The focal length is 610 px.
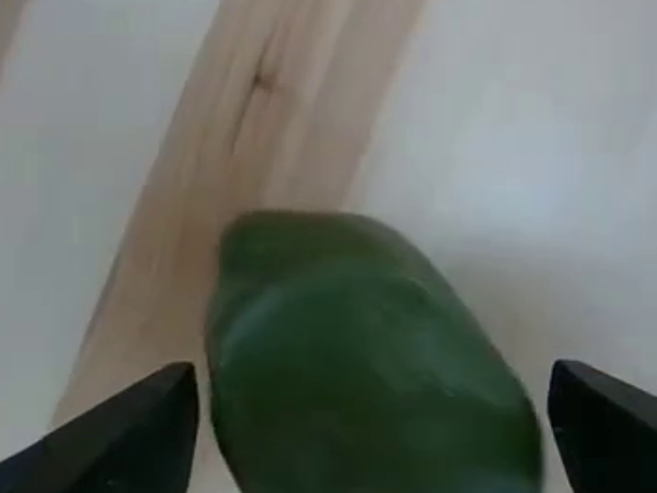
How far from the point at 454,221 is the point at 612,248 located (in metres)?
0.035

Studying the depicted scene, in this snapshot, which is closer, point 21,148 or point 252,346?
point 252,346

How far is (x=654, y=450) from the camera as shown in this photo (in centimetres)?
7.7

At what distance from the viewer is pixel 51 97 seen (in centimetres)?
12.5

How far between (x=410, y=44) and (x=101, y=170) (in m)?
0.068

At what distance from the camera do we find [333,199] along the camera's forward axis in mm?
129

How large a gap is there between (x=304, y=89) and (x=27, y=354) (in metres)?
0.082

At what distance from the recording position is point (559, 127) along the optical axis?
0.423ft

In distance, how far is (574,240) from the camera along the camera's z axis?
0.431 ft

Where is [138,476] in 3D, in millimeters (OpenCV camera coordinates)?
(-25, 30, 78)

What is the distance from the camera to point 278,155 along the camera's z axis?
5.03 inches

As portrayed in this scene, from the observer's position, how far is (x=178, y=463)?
0.302ft

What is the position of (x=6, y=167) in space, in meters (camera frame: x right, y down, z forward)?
(-0.067, -0.016, 0.126)

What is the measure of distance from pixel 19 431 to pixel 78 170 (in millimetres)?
59

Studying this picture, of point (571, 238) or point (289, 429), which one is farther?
point (571, 238)

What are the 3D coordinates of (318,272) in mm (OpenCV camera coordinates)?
(-2, 4, 92)

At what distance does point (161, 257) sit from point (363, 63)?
5.8cm

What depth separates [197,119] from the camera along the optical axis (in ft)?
0.415

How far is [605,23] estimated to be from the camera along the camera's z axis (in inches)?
5.02

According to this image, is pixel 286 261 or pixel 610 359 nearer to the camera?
pixel 286 261

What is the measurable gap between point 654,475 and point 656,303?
0.066 metres
